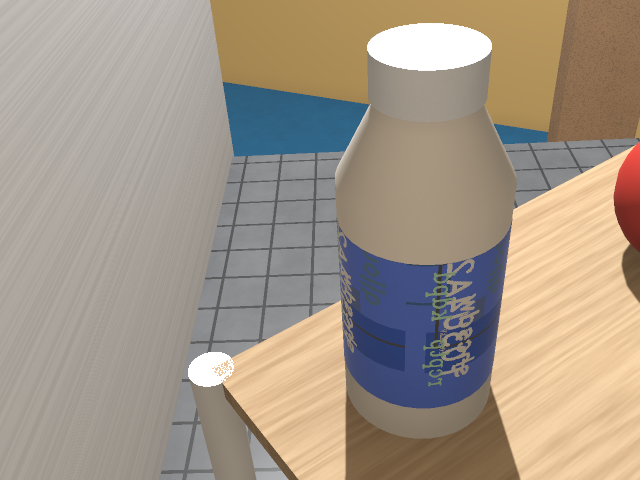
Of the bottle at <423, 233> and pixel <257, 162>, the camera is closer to the bottle at <423, 233>.
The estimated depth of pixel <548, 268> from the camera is 283 mm.
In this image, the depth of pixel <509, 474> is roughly 208 mm.
